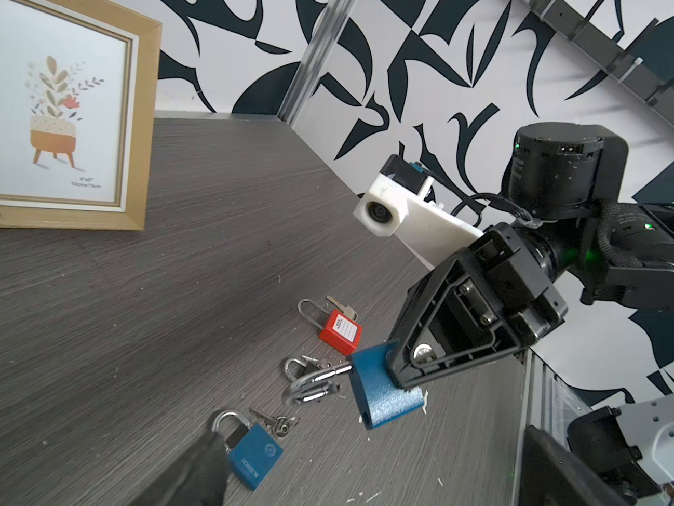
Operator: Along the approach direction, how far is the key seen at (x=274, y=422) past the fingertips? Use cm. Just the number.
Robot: 16.9
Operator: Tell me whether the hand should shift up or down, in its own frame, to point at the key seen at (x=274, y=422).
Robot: down
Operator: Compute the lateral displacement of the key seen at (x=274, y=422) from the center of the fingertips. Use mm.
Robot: 89 left
